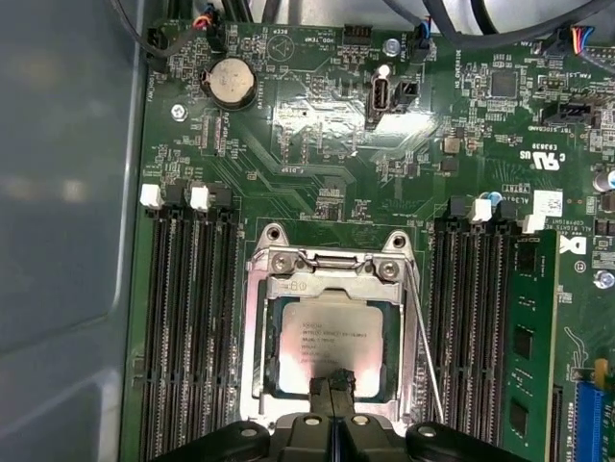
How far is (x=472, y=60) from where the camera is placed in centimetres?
17.3

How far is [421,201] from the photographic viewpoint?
172 millimetres

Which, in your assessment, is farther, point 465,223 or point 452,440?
point 465,223

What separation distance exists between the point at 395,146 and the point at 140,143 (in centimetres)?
11.6

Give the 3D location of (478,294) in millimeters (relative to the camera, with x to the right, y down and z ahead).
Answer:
(76, 25, 167)

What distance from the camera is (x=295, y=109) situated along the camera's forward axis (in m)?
0.174

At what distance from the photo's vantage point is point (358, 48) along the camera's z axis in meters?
0.174

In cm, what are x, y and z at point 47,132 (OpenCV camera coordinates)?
(-8.1, -3.2, 11.7)

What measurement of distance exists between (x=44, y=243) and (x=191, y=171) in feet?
0.229

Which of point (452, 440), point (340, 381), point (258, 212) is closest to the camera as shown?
point (452, 440)

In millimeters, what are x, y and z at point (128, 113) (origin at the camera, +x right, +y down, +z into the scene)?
(-78, -54, 166)

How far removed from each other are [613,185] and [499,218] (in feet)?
0.186

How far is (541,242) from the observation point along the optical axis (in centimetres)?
14.7

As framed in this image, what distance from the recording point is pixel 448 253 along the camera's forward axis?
16.8cm

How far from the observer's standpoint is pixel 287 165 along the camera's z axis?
0.173 m

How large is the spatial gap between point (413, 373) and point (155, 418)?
0.117m

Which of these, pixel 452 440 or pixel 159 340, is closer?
pixel 452 440

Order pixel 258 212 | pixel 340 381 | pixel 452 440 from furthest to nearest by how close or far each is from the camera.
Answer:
pixel 258 212 → pixel 340 381 → pixel 452 440

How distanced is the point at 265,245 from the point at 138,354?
0.075 meters

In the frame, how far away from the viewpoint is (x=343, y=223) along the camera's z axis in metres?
0.172

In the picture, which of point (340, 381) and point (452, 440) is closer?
point (452, 440)

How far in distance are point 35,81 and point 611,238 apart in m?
0.231

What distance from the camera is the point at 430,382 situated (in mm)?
168
